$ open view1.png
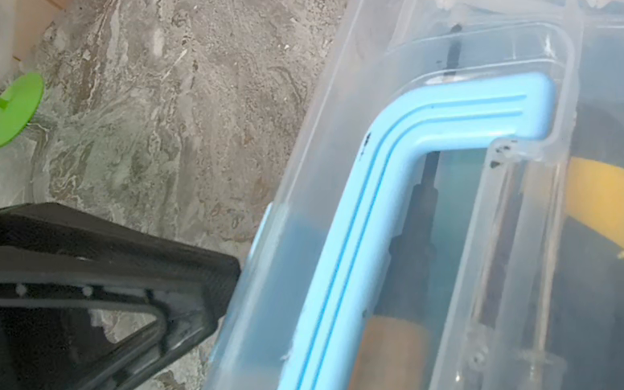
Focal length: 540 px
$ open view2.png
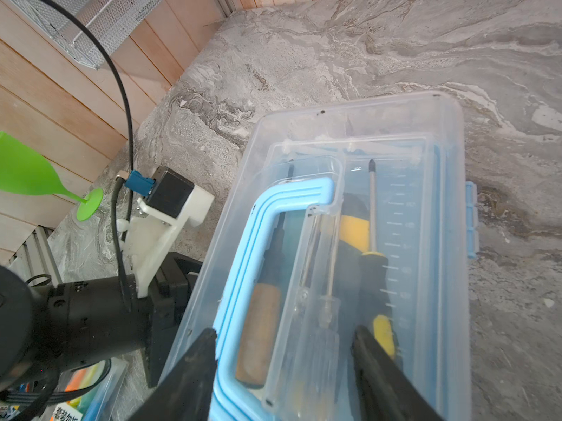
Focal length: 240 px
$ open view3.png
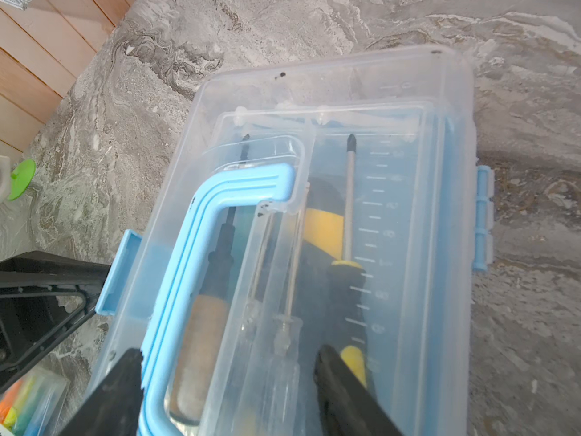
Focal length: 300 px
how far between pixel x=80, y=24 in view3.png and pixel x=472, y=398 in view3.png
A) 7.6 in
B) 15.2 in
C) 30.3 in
C
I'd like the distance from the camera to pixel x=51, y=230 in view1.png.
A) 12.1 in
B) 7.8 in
B
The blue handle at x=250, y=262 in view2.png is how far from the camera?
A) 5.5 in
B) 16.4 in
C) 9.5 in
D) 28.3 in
A
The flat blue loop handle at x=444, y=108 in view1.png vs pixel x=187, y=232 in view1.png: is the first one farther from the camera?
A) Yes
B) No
B
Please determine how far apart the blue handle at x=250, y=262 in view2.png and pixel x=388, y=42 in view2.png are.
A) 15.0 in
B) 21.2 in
A
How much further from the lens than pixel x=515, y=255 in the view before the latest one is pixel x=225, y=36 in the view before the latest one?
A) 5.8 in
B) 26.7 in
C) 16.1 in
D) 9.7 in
C
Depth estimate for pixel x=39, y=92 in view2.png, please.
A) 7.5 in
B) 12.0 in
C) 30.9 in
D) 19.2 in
D
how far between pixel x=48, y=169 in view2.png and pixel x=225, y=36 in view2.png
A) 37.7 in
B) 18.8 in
B
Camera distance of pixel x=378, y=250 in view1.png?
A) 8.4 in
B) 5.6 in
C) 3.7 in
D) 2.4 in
B
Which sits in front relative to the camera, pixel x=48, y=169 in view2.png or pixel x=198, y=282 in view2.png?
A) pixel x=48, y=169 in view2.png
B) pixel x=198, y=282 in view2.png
B
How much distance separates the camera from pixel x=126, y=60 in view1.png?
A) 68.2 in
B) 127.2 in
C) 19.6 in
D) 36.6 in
C
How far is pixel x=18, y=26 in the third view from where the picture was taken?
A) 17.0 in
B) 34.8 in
A
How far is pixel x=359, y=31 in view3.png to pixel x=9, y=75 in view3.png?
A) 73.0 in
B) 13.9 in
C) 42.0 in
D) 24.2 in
D
